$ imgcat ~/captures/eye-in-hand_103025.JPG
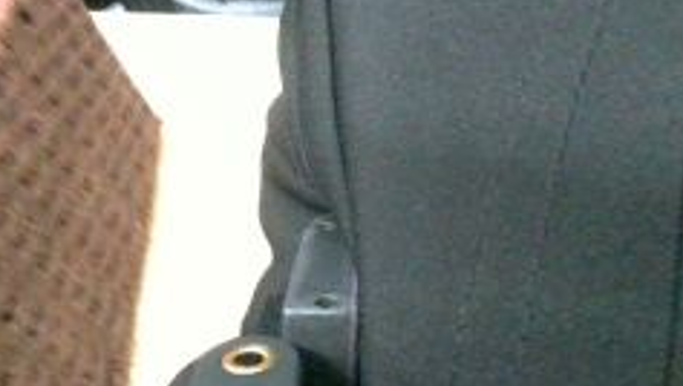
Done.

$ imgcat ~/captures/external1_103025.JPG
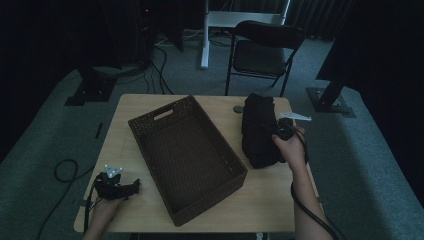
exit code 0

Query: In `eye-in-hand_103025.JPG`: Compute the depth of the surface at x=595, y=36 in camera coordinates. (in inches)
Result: 2.6 inches
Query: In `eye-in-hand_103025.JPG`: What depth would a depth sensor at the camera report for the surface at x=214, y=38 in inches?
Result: 18.5 inches
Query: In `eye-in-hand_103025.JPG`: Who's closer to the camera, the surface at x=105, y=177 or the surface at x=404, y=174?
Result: the surface at x=404, y=174
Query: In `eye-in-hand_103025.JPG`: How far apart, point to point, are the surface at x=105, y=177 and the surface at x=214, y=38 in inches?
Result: 7.7 inches
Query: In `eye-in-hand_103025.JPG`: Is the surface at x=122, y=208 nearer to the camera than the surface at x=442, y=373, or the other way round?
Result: the surface at x=442, y=373
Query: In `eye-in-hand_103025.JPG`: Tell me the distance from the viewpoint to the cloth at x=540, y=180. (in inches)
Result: 2.6 inches
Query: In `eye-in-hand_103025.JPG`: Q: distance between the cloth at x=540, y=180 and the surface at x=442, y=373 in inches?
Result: 0.9 inches
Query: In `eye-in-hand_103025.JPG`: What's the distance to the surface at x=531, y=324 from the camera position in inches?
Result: 2.5 inches
